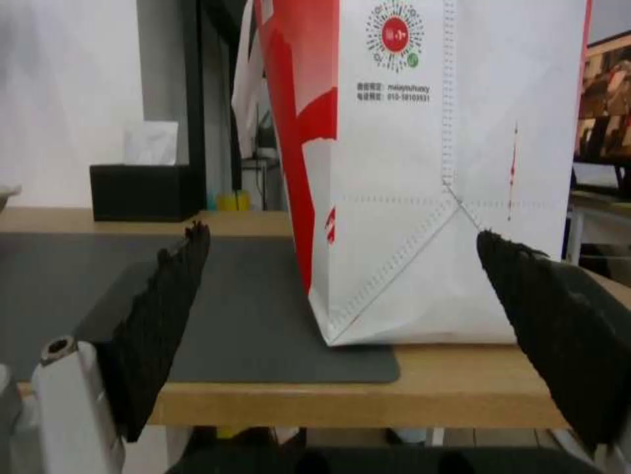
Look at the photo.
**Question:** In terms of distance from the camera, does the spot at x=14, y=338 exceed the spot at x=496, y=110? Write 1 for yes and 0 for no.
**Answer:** 1

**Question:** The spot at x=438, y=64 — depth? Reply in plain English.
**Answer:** The spot at x=438, y=64 sits 24.7 cm from the camera.

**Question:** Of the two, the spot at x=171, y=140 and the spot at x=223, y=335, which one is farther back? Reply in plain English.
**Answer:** Ranking the spot at x=171, y=140 and the spot at x=223, y=335 by depth, the farther comes out as the spot at x=171, y=140.

